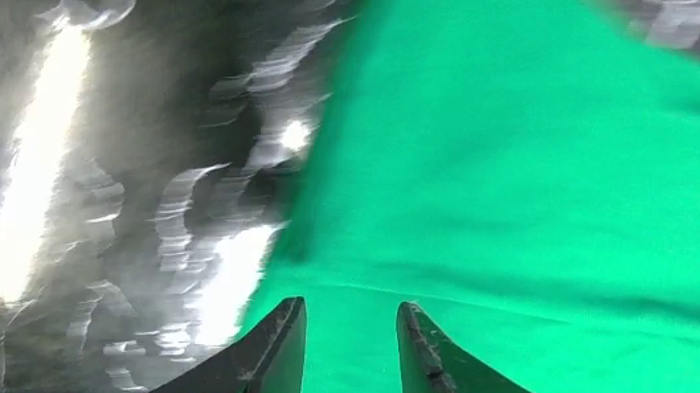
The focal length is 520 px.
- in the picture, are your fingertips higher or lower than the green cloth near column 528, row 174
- The fingertips are lower in the picture.
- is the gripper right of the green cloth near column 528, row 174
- No
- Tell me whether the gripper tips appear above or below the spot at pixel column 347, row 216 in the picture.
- In the picture, the gripper tips are below the spot at pixel column 347, row 216.
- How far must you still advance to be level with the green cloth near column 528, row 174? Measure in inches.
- In the pointing direction, the distance still to close between the jaws and the green cloth near column 528, row 174 is 2.8 inches.
